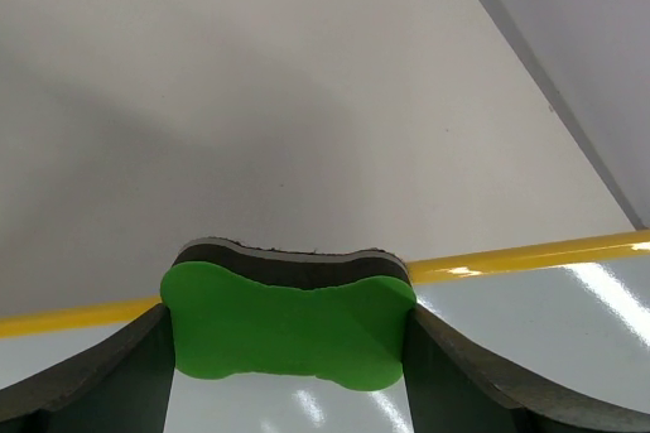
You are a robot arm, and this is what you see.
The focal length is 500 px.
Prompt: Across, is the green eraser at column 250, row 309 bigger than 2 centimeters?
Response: yes

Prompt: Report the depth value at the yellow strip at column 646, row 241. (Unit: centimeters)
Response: 14.2 centimeters

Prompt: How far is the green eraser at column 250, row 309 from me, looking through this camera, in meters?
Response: 0.132 meters

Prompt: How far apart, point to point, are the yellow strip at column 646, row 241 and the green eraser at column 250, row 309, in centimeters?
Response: 11.6 centimeters

